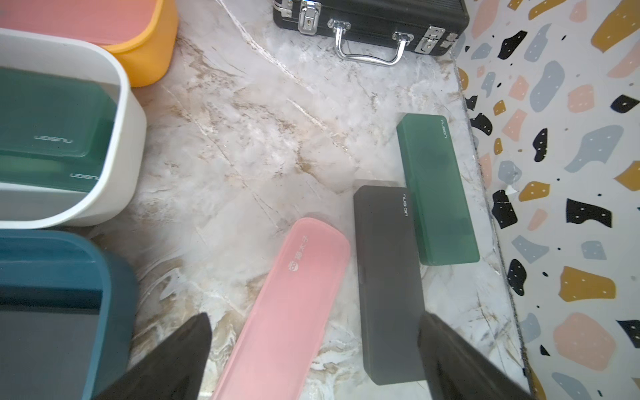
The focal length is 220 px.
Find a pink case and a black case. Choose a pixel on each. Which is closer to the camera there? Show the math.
Pink case: pixel (278, 343), depth ≈ 22.3 cm
Black case: pixel (392, 299), depth ≈ 24.9 cm
Depths: 22.3 < 24.9
Closer to the camera: pink case
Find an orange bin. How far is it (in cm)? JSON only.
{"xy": [132, 27], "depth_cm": 27.2}
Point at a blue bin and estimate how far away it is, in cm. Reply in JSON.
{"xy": [61, 277], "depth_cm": 21.0}
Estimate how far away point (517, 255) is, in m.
0.351
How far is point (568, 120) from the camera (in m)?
0.298
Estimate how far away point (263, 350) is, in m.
0.219
